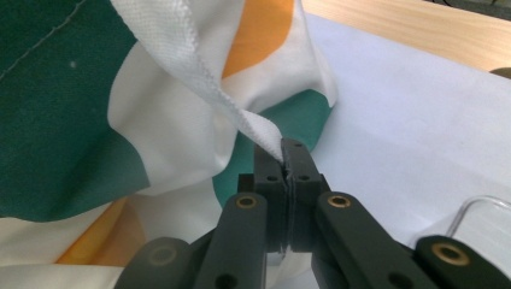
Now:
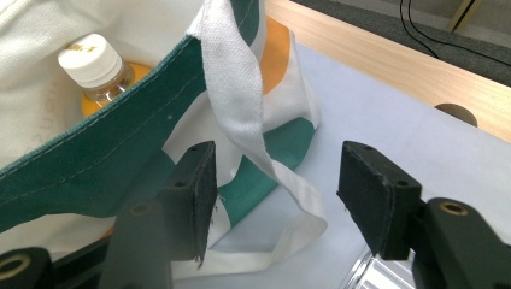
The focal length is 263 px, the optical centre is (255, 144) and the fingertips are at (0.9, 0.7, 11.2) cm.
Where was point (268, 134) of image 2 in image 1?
[269, 110]
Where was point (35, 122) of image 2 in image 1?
out of view
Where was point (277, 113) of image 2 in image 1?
[279, 83]
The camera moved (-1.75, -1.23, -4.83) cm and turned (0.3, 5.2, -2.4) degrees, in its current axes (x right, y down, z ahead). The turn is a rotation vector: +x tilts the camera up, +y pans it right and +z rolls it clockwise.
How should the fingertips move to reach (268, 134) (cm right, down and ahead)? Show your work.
In image 1: (269, 110)
Lens distortion: small
With the camera's turn undone = (269, 110) rotated by (-0.3, -5.2, 2.4) degrees = (246, 112)
Shift in x = 246 - 268 = -22 px
Pixels from centre = 246 - 255 = -9 px
Depth = (focal length · move right - pixels from centre · move ahead) / shift = (263 · (-1.75) - (-9) · (-4.83)) / (-22) = (-460.25 - 43.47) / (-22) = -503.72 / (-22) = 22.9 cm
Right of the camera = (x - centre x) · depth / focal length = (268 - 255) · 22.9 / 263 = 1.1 cm
Down from the camera = (y - centre y) · depth / focal length = (134 - 144) · 22.9 / 263 = -0.9 cm
From the fingertips = (right, down, depth) - fingertips = (1.1, -0.9, 22.9) - (0.9, 0.7, 11.2) = (0.2, -1.6, 11.7) cm
Would closing now pinch that exact spot? no
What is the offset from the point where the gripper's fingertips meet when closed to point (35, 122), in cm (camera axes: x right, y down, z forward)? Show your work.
In image 1: out of view, so can't triangulate
Estimated depth ≈ 16.0 cm
Right of the camera = (x - centre x) · depth / focal length = (35 - 255) · 16.0 / 263 = -13.4 cm
Down from the camera = (y - centre y) · depth / focal length = (122 - 144) · 16.0 / 263 = -1.3 cm
From the fingertips = (right, down, depth) - fingertips = (-13.4, -1.3, 16.0) - (0.9, 0.7, 11.2) = (-14.3, -2.0, 4.8) cm
Would closing now pinch that exact spot? no
